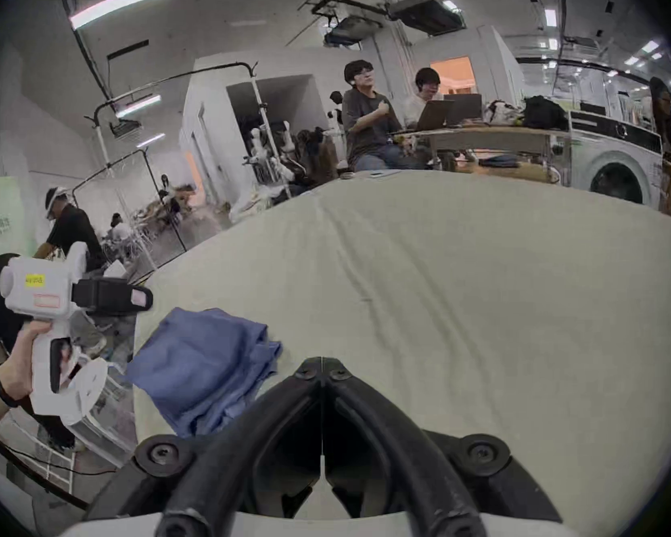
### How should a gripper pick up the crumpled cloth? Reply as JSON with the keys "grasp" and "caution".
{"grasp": "Pinch a raised fold or a loose edge of the fabric and lift it gently", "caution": "Avoid catching the pale covering underneath"}

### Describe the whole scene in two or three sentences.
A black gripper reaches over a broad surface with a pale green covering, where a crumpled blue cloth lies near the left edge. On the left, a hand holds a white device with a black tip. Behind the surface is a busy indoor workspace with people, a table with a laptop, metal frames and a white front-loading washing machine.

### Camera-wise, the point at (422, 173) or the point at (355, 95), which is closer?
the point at (422, 173)

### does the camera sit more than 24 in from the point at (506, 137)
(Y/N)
Y

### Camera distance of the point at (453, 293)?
approx. 10.7 in

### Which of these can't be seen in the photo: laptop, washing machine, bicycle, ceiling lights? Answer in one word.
Bicycle

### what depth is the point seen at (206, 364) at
approx. 8.3 in

